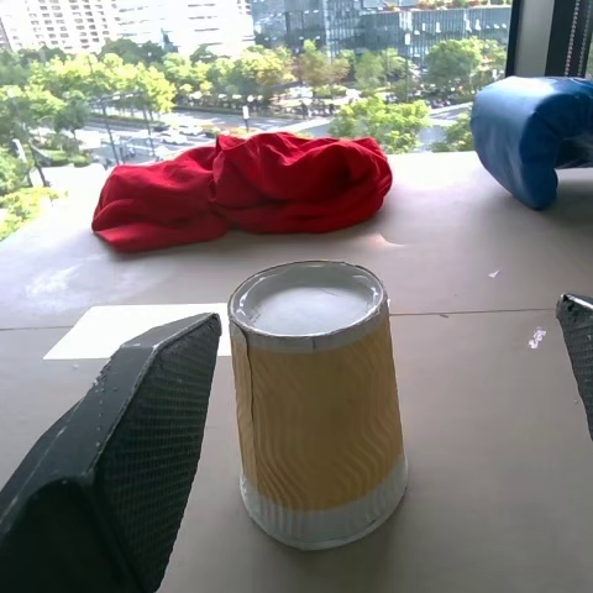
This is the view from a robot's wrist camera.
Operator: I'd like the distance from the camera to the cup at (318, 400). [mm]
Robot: 149 mm.
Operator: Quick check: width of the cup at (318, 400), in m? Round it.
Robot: 0.06 m.
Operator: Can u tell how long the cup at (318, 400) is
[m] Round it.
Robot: 0.10 m.
